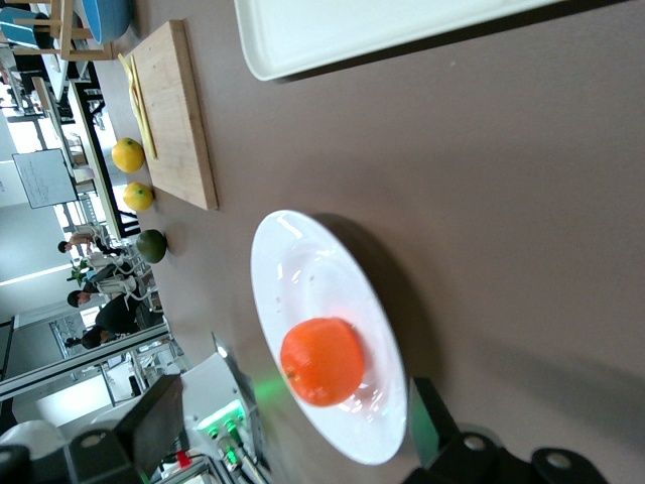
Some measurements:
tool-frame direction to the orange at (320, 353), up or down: down
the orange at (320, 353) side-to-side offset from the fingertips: 0.9 cm right
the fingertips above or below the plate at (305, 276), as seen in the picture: below
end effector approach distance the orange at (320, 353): 14.3 cm
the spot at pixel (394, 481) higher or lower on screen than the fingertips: lower
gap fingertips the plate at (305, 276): 21.6 cm
